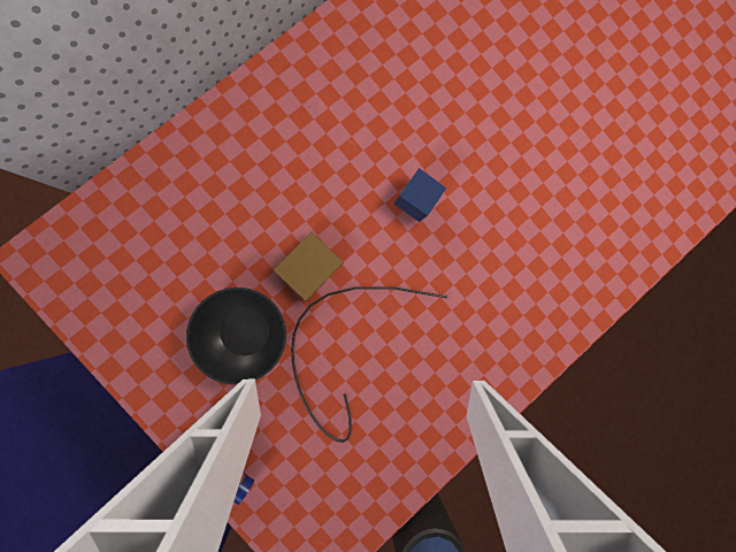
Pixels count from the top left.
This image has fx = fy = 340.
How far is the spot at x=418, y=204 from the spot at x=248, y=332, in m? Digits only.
0.272

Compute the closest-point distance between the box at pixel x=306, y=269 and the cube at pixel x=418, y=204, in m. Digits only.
0.107

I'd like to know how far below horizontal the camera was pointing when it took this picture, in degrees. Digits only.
84

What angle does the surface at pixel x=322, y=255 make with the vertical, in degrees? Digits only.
90

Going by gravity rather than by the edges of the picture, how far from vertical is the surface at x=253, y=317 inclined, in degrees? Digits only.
89

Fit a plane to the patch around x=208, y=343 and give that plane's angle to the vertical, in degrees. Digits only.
42

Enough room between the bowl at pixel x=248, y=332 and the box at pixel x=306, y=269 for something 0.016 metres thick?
Yep.

